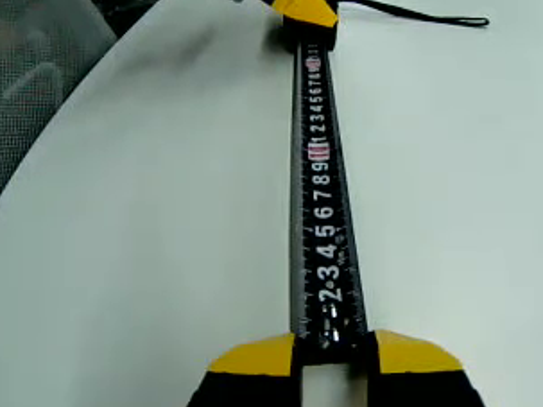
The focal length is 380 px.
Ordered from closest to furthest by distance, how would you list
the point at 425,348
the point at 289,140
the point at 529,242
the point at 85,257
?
the point at 425,348, the point at 529,242, the point at 85,257, the point at 289,140

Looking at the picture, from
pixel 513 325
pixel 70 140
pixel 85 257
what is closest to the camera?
pixel 513 325

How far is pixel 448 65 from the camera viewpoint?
0.250m

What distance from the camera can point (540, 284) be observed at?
0.418 feet

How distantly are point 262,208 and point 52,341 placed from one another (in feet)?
0.406

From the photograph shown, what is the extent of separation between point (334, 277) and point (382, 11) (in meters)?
0.300

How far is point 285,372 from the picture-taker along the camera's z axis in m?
0.089

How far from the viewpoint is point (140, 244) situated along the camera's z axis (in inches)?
7.13

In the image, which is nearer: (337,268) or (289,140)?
(337,268)

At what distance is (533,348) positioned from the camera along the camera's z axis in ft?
0.365

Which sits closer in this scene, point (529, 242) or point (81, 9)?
point (529, 242)

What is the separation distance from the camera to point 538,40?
26.7cm

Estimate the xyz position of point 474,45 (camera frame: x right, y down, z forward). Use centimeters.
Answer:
(16.9, -13.3, 26.8)

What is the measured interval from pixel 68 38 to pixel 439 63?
1.220 feet

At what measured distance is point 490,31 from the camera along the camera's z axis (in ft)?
0.941

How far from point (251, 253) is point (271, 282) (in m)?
0.018

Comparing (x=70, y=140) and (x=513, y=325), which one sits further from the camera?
(x=70, y=140)

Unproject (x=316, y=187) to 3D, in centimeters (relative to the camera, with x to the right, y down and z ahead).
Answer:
(2.0, -0.7, 17.3)

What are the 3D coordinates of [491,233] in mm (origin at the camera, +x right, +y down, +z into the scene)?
(98, 16, 150)

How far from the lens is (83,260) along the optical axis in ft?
0.586

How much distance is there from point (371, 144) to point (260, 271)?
0.316 ft

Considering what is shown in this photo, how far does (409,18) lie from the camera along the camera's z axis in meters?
0.319

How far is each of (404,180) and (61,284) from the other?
0.599ft
